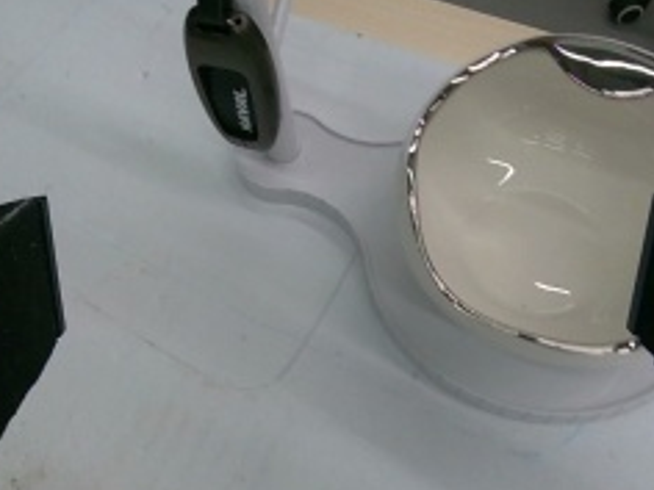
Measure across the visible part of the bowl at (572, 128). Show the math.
Actual size ≈ 15.9 cm
Edges: (461, 390), (649, 54)
Apparent size = √((649 - 461)² + (390 - 54)²) = 385 px
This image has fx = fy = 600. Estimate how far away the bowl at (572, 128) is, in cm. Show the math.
Distance = focal length · actual size / apparent size = 600 · 15.9 / 385 = 24.8 cm
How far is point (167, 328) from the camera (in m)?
0.32
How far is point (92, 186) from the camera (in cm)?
37.3
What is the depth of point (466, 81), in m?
0.25
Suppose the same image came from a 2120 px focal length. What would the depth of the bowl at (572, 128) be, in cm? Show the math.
Distance = focal length · actual size / apparent size = 2120 · 15.9 / 385 = 87.6 cm
